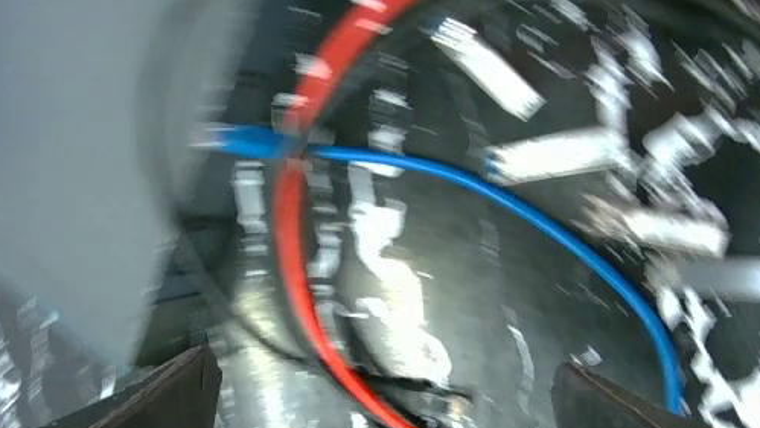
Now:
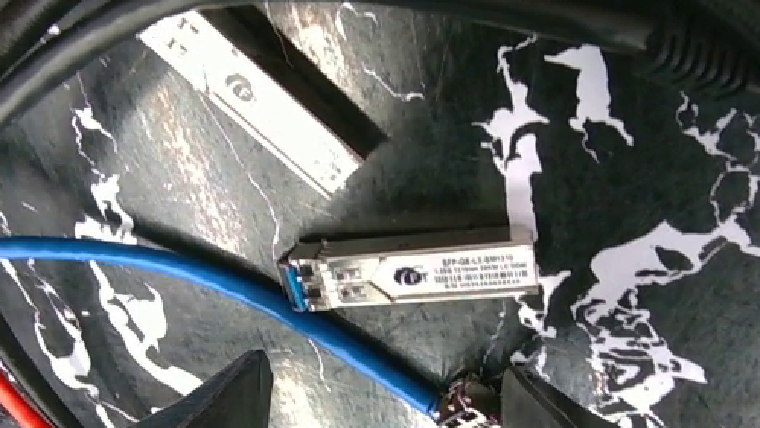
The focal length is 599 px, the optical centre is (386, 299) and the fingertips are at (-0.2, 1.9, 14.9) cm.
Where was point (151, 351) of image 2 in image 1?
[385, 248]
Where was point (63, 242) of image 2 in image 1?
[366, 151]
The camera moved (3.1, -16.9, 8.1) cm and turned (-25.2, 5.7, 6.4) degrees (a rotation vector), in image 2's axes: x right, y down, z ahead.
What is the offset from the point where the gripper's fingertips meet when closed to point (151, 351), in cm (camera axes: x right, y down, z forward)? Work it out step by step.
Match in image 1: (385, 248)
Lens distortion: small
With the camera's turn undone = (385, 248) rotated by (25.2, -5.7, -6.4) degrees = (296, -44)
Shift in y = -44 - 351 = -395 px
Pixels from centre = -44 - 299 = -343 px
Depth = (focal length × move down - pixels from centre × move ahead) / shift = (599 × (-16.9) - (-343) × 8.1) / (-395) = (-10123.1 - (-2778.3)) / (-395) = -7344.8 / (-395) = 18.6 cm
Right of the camera = (x - centre x) × depth / focal length = (151 - 386) × 18.6 / 599 = -7.3 cm
Down from the camera = (y - centre y) × depth / focal length = (351 - 299) × 18.6 / 599 = 1.6 cm
Offset = (right, down, depth) - fingertips = (-7.3, 1.6, 18.6) - (-0.2, 1.9, 14.9) = (-7.1, -0.3, 3.7) cm
Between the fingers? no
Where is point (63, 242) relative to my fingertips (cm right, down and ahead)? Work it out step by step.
Match in image 1: (366, 151)
Lens distortion: small
With the camera's turn undone = (366, 151) rotated by (25.2, -5.7, -6.4) degrees = (254, -183)
Shift in y = -183 - 242 = -425 px
Pixels from centre = -183 - 299 = -482 px
Depth = (focal length × move down - pixels from centre × move ahead) / shift = (599 × (-16.9) - (-482) × 8.1) / (-425) = (-10123.1 - (-3904.2)) / (-425) = -6218.9 / (-425) = 14.6 cm
Right of the camera = (x - centre x) × depth / focal length = (63 - 386) × 14.6 / 599 = -7.9 cm
Down from the camera = (y - centre y) × depth / focal length = (242 - 299) × 14.6 / 599 = -1.4 cm
Offset = (right, down, depth) - fingertips = (-7.9, -1.4, 14.6) - (-0.2, 1.9, 14.9) = (-7.7, -3.3, -0.3) cm
Between the fingers? no
